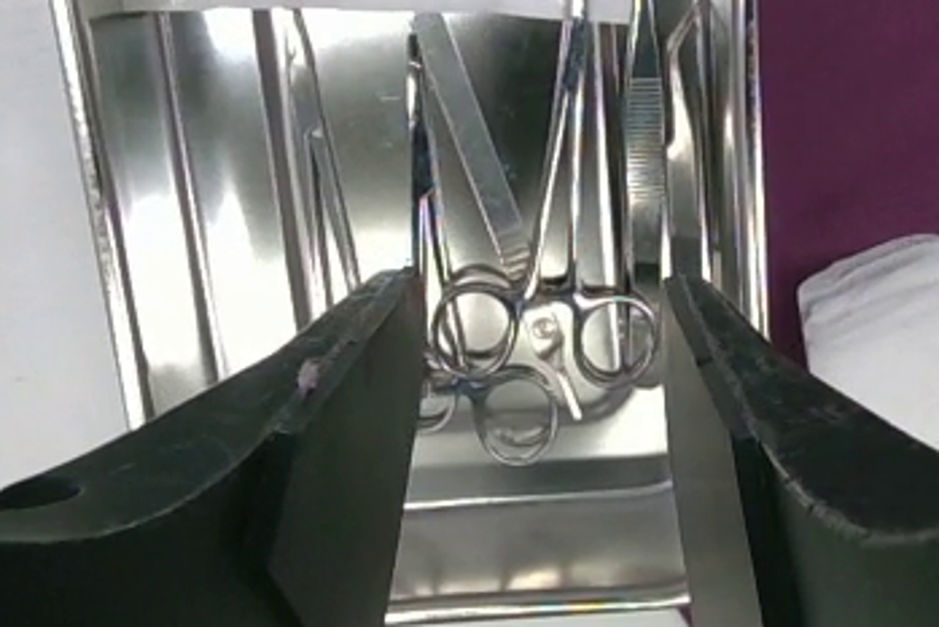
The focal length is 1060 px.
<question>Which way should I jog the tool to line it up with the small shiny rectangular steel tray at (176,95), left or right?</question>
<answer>left</answer>
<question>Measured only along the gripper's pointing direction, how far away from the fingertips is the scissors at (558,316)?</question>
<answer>7.5 cm</answer>
